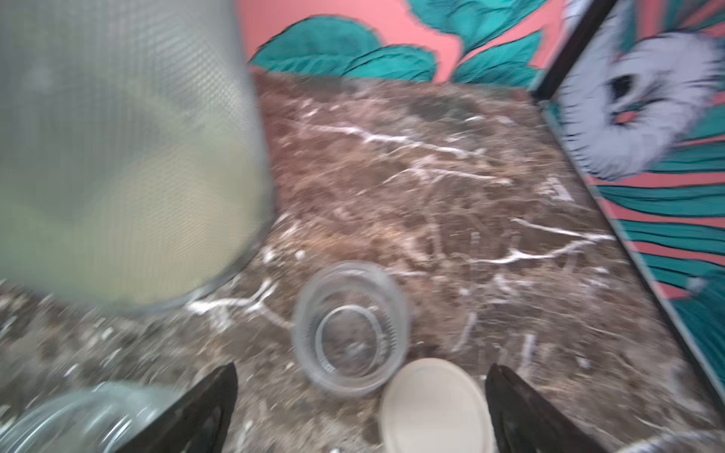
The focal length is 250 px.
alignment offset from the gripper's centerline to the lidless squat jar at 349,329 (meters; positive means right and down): [-0.010, +0.085]
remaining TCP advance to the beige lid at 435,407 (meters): 0.051
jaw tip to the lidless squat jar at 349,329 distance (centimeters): 13.5
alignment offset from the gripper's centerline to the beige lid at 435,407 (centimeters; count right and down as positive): [+5.5, +10.2]
